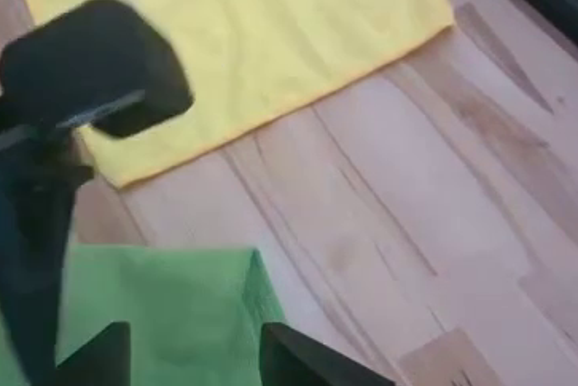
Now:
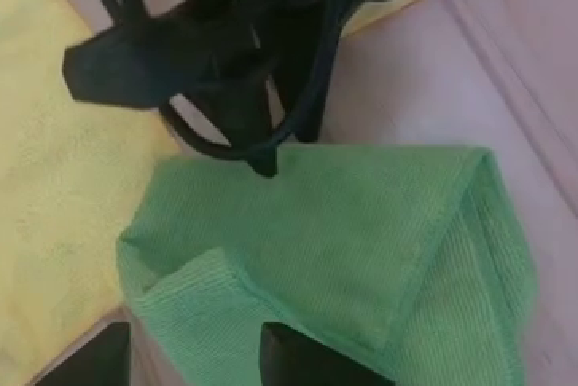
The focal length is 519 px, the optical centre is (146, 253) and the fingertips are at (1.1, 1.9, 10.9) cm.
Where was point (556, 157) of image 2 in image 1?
[301, 260]
